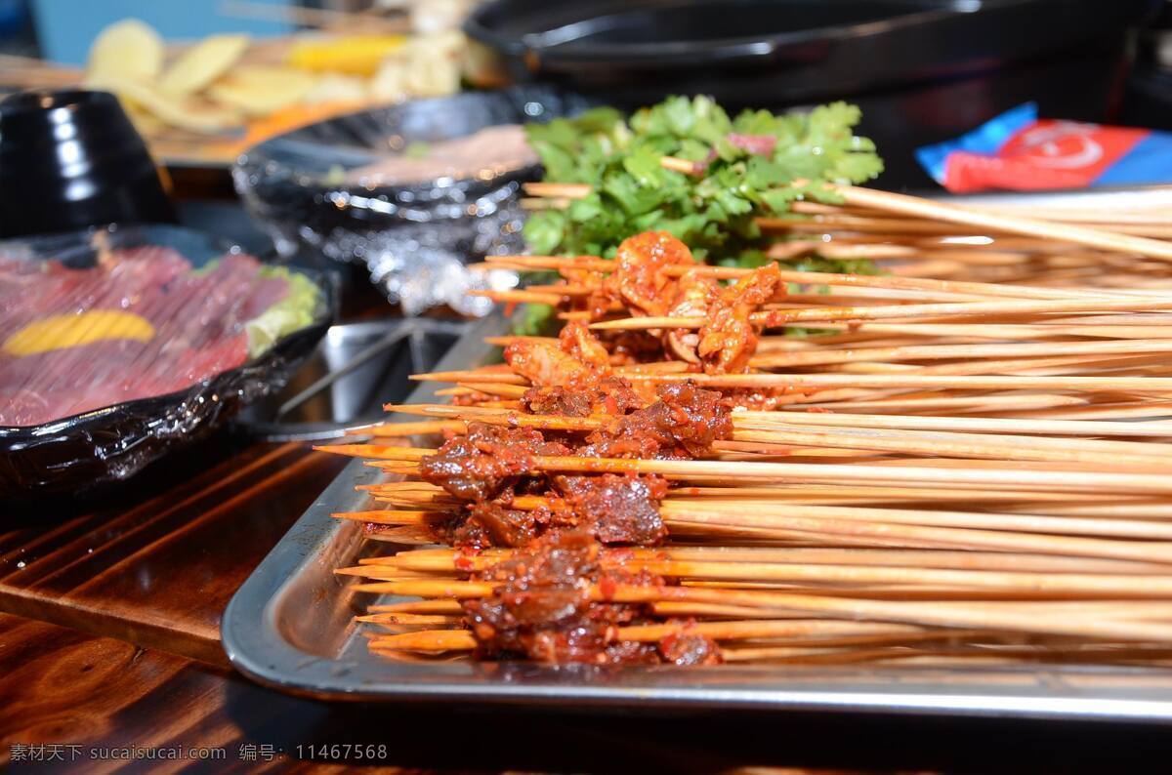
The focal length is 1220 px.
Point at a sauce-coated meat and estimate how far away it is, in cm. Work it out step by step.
Pixel: (555, 608)
Edges: (468, 600), (639, 617)
Size in pixels = √((639 − 468)² + (617 − 600)²) = 172 px
Physical size ≈ 3.8 cm
Distance from the camera = focal length × physical size / size in pixels = 1220 × 3.8 / 172 = 27.0 cm
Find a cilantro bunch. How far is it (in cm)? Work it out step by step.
Pixel: (682, 198)
Edges: (531, 216), (875, 156)
Size in pixels = √((875 − 531)² + (216 − 156)²) = 349 px
Physical size ≈ 10.1 cm
Distance from the camera = focal length × physical size / size in pixels = 1220 × 10.1 / 349 = 35.3 cm
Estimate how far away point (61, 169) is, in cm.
43.2
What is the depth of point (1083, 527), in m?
0.27
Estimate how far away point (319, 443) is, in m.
0.36
